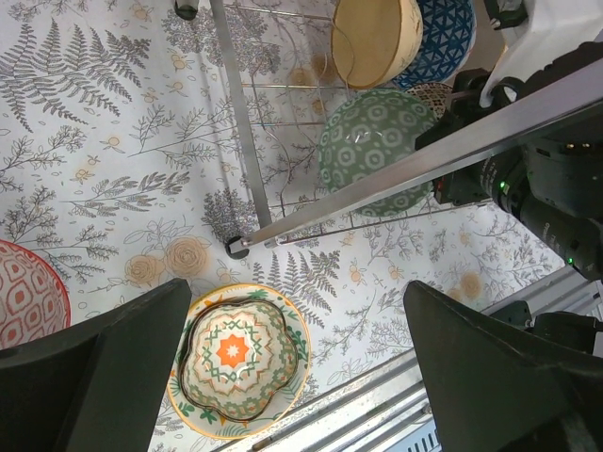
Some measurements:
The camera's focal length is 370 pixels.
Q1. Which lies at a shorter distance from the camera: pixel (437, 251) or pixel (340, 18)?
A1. pixel (340, 18)

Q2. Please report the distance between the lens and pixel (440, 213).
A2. 51.2 centimetres

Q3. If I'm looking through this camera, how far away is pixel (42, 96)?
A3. 32.0 centimetres

